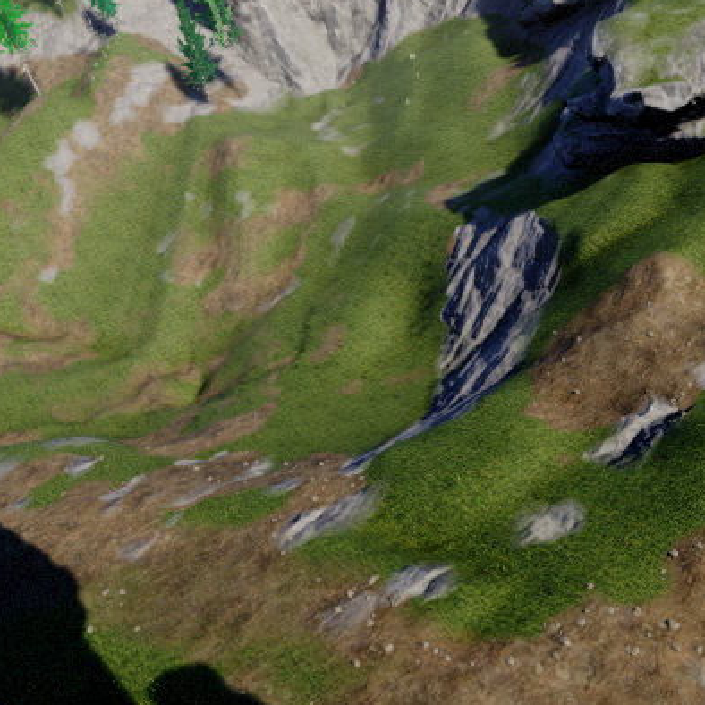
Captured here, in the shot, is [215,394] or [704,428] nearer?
[704,428]

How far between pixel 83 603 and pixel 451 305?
94.8 ft

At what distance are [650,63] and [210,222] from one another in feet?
143

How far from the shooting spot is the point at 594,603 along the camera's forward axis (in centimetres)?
1578

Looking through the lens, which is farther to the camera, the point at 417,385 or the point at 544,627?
the point at 417,385

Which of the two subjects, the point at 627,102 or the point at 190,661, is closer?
the point at 190,661

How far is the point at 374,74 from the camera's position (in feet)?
251

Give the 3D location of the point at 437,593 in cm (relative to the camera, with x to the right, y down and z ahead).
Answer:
(286, 814, 1813)

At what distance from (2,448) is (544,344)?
33.5 meters

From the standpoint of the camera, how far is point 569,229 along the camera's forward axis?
1342 inches

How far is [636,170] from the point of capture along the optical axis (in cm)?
3429

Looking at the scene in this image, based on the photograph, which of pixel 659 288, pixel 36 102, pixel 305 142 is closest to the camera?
pixel 659 288

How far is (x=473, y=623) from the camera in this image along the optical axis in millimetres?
16638

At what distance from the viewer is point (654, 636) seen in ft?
47.2

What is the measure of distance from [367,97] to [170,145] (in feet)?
77.2

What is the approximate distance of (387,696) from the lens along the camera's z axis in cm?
1530

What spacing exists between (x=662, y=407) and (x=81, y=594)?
25.4 metres

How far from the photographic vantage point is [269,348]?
47.8 metres

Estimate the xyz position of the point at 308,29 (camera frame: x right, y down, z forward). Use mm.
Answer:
(-4750, -39805, 80483)

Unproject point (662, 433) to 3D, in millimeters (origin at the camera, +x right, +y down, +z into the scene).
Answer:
(11939, 3127, 20473)

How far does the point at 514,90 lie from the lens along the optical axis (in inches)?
2337

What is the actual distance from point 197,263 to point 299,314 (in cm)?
1538

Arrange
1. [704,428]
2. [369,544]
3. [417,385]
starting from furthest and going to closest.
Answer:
[417,385] → [369,544] → [704,428]
